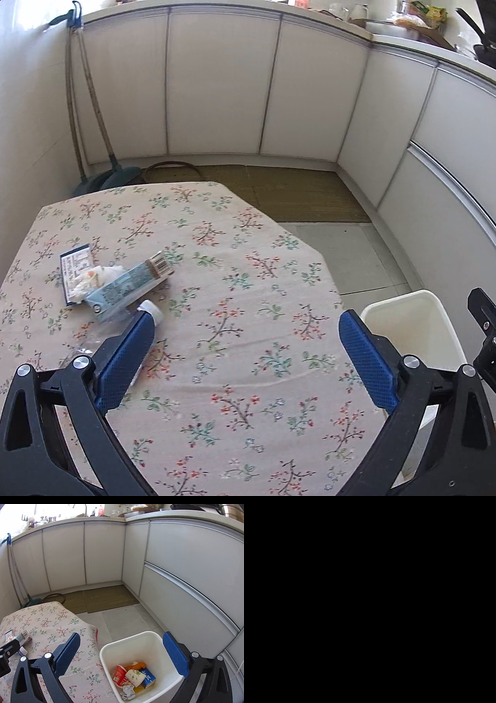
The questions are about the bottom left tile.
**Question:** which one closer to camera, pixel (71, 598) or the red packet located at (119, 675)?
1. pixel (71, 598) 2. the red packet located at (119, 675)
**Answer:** 2

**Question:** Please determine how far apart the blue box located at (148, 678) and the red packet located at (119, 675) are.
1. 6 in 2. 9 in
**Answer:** 1

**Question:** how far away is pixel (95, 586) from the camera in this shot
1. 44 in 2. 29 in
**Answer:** 1

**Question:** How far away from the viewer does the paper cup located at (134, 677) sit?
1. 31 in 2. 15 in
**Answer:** 2

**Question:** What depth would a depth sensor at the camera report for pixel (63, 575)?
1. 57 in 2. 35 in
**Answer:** 2

